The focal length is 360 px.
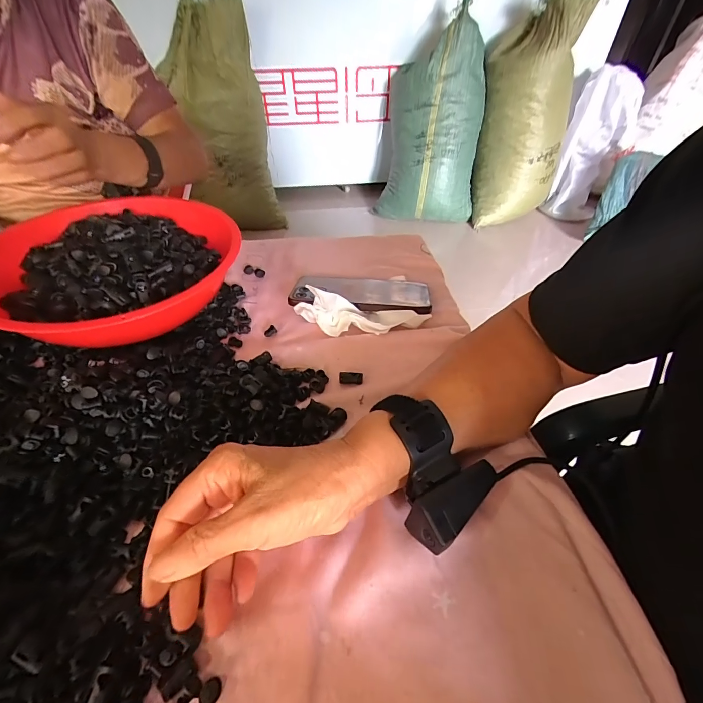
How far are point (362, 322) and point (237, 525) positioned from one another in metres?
0.237

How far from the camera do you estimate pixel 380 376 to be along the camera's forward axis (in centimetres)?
35.1

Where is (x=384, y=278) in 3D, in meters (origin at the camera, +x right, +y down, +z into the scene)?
(0.045, -0.099, 0.485)

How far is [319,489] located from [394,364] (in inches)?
7.17

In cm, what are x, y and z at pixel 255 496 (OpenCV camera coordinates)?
(-5.2, 7.8, 19.2)

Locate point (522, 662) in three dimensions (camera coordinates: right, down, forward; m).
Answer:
(0.099, 0.179, 0.206)

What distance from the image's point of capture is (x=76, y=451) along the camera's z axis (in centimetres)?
25.9

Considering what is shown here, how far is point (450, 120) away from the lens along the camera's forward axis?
1.416 metres

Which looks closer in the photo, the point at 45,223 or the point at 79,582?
the point at 79,582

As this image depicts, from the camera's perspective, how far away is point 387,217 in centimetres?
172.7

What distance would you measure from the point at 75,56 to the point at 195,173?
0.207m

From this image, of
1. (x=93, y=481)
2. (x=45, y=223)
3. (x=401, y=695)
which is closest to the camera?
(x=401, y=695)

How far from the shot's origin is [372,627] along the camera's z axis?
0.715 feet

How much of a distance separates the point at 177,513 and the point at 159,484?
0.271ft

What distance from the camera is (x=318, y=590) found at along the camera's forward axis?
22.8cm

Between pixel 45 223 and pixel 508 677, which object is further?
pixel 45 223

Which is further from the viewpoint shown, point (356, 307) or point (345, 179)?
point (345, 179)

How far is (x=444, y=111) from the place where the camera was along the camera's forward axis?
54.44 inches

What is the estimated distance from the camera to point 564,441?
33.7cm

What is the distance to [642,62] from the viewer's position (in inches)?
67.84

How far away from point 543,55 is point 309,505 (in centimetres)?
165.6

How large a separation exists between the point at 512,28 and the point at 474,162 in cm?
49.8

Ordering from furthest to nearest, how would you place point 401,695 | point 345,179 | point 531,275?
point 345,179 > point 531,275 > point 401,695
